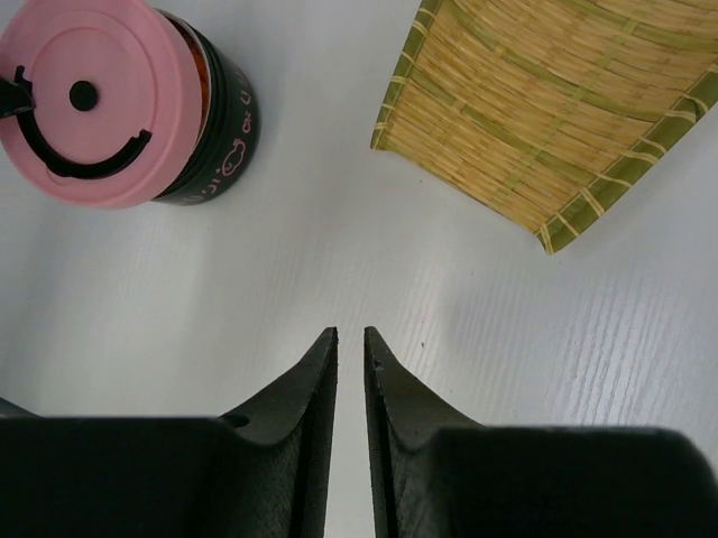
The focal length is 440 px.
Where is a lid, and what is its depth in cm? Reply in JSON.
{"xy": [106, 67], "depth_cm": 23.8}
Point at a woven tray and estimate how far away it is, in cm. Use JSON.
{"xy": [540, 105], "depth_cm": 25.4}
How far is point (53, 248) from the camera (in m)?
0.380
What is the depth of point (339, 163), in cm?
30.4
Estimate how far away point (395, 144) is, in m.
0.265
